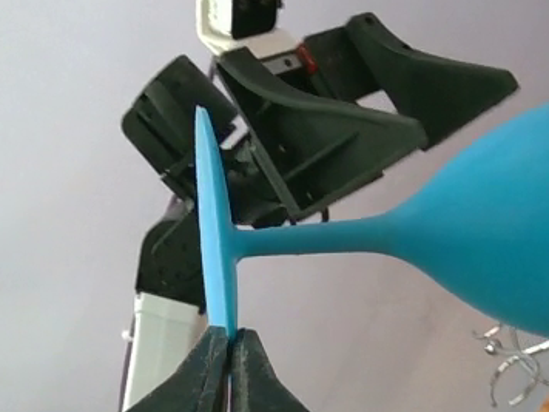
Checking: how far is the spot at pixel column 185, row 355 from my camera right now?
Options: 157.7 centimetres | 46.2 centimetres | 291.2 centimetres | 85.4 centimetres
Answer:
46.2 centimetres
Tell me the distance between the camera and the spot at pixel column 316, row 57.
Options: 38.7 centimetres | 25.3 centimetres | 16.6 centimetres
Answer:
38.7 centimetres
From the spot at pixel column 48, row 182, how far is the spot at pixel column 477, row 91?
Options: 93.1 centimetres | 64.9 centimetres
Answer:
64.9 centimetres
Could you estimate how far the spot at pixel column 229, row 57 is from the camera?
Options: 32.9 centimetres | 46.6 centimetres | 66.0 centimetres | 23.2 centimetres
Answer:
32.9 centimetres
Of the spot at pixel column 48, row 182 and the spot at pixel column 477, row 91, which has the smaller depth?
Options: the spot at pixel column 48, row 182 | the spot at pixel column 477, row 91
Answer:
the spot at pixel column 477, row 91
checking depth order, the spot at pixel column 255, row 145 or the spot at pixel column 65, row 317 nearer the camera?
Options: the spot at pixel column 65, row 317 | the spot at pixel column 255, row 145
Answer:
the spot at pixel column 255, row 145
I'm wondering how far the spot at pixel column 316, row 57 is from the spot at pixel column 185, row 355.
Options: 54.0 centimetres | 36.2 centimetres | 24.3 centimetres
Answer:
24.3 centimetres
